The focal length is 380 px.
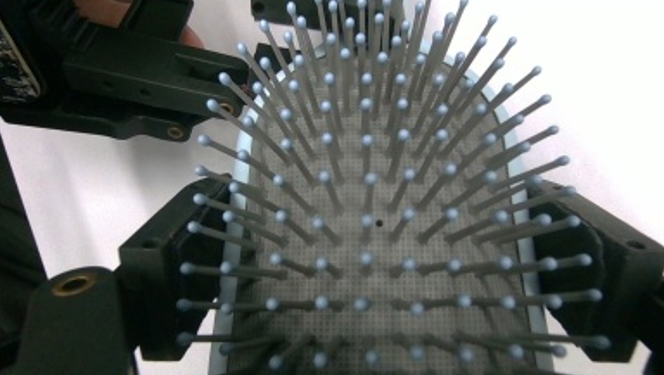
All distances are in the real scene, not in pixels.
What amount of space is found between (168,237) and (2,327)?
206mm

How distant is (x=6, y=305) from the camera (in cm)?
20.6

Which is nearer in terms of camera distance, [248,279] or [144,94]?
[248,279]

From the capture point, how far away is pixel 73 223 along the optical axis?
158 millimetres

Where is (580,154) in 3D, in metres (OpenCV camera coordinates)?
(0.091, -0.012, 0.135)

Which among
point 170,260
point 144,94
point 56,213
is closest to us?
point 170,260

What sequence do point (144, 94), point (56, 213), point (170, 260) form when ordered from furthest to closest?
1. point (56, 213)
2. point (144, 94)
3. point (170, 260)

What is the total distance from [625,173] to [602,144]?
0.013 m

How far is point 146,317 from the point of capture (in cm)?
6.8

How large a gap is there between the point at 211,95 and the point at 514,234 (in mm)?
95

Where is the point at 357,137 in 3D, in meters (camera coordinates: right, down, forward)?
(0.006, -0.012, 0.087)

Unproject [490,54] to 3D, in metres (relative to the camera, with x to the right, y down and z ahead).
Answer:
(0.062, -0.052, 0.146)

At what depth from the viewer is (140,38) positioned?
0.119m

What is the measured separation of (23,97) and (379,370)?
0.123 meters

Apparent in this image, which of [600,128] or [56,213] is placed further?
[56,213]

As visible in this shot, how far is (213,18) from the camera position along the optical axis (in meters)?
0.165

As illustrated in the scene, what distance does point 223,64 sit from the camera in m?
0.120

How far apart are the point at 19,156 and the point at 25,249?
0.077 meters

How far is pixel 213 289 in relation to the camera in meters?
0.080

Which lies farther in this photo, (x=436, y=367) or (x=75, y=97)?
(x=75, y=97)

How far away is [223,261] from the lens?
0.270ft

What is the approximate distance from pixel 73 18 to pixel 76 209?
3.18 inches

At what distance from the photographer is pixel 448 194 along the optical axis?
82 millimetres
